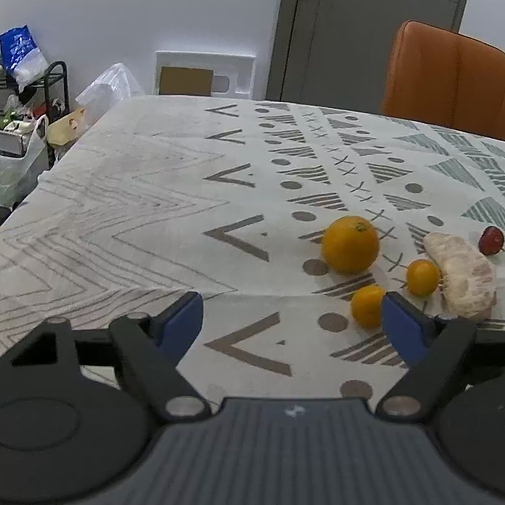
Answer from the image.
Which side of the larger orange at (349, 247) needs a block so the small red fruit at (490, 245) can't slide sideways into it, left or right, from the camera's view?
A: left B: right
B
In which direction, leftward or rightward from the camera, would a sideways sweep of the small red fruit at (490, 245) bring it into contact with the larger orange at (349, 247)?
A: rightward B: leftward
B
